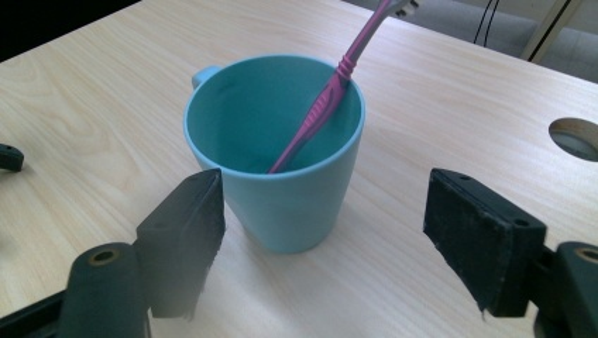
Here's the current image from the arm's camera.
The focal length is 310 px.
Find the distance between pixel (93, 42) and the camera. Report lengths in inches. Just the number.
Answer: 15.1
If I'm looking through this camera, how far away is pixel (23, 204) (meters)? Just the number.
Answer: 0.241
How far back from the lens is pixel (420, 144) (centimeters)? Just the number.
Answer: 25.9
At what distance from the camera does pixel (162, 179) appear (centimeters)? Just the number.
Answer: 24.8
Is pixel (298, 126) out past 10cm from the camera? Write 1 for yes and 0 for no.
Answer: 1
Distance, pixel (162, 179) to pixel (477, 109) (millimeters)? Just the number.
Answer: 285
